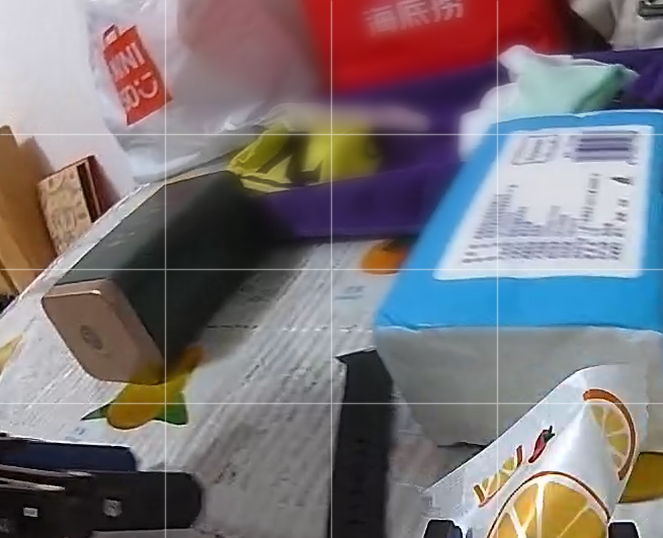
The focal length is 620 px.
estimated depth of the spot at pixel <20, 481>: 155 mm
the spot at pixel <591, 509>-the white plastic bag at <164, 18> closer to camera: the spot at pixel <591, 509>
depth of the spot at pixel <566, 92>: 324 mm
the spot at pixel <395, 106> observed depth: 527 mm
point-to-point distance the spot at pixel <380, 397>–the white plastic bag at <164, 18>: 463 mm
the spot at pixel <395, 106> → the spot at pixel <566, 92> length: 220 mm
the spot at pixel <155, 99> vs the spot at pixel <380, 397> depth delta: 361 mm
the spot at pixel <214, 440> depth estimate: 265 mm
